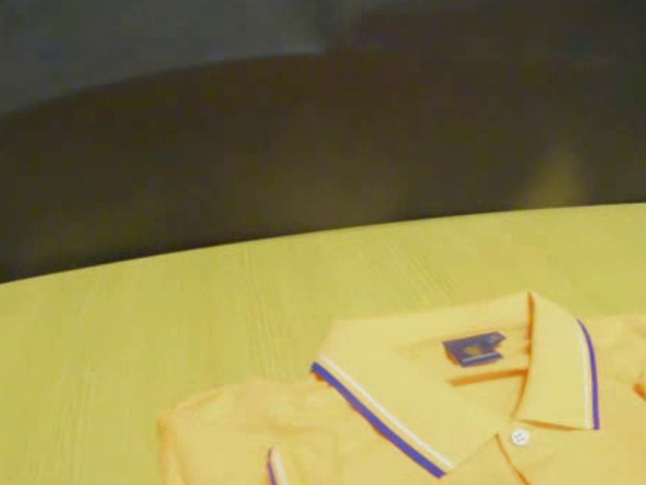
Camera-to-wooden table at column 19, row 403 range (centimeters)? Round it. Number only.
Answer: 22
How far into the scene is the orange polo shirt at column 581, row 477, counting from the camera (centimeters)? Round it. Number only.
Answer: 17
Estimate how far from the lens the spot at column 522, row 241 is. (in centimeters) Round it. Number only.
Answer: 39
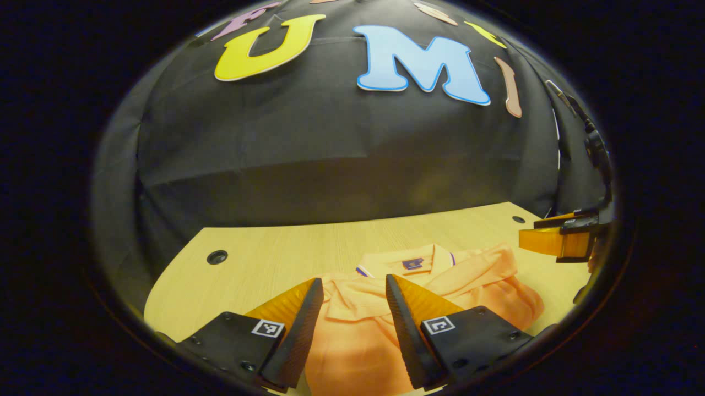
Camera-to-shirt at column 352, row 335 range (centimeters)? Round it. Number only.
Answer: 16
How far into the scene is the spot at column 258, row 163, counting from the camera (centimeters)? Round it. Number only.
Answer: 36
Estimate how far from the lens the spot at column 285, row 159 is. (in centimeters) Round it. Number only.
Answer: 37
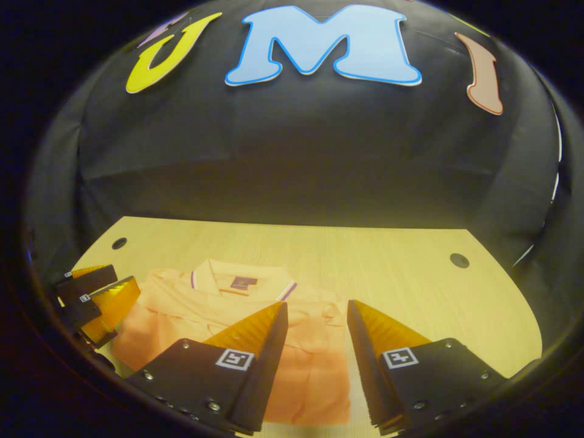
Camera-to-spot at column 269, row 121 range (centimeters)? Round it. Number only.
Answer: 31
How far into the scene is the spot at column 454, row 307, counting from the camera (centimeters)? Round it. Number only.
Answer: 21
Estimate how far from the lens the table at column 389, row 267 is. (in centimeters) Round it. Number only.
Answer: 31
